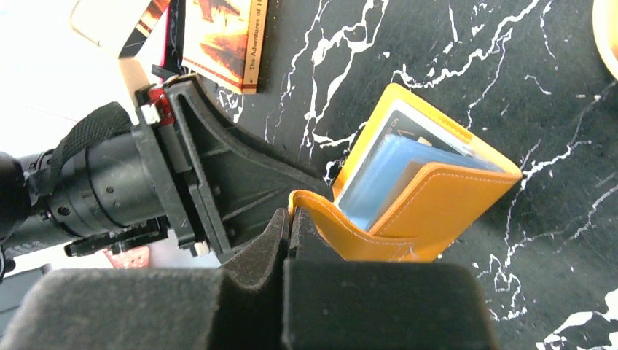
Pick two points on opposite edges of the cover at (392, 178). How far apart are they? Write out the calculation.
Real size ≈ 8.5 cm
Edge pixels: (355, 145), (457, 236)
Apparent size = √((457 − 355)² + (236 − 145)²) = 137 px
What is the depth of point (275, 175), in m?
0.195
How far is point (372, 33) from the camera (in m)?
0.200
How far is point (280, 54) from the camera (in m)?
0.265
